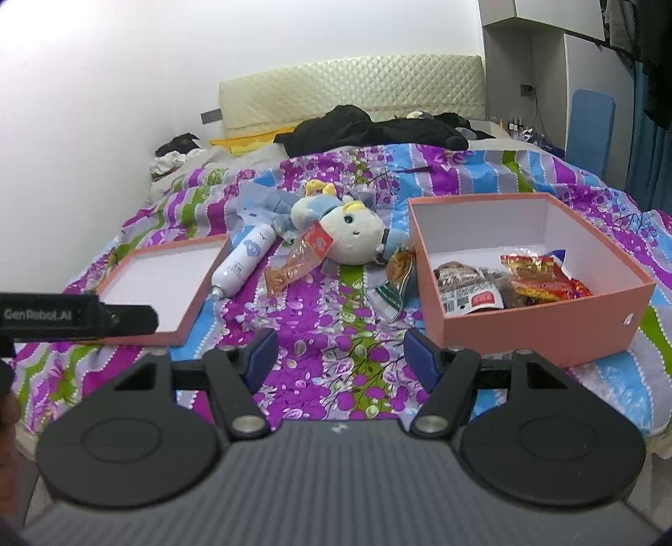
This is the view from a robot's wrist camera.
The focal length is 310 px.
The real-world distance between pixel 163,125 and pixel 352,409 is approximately 235.8 cm.
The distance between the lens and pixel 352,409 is 32.8 cm.
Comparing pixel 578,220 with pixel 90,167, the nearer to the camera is pixel 578,220.
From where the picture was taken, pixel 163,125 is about 188.5 cm away.
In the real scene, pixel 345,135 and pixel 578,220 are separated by 82.7 cm, point to point.
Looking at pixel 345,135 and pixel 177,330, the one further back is pixel 345,135.
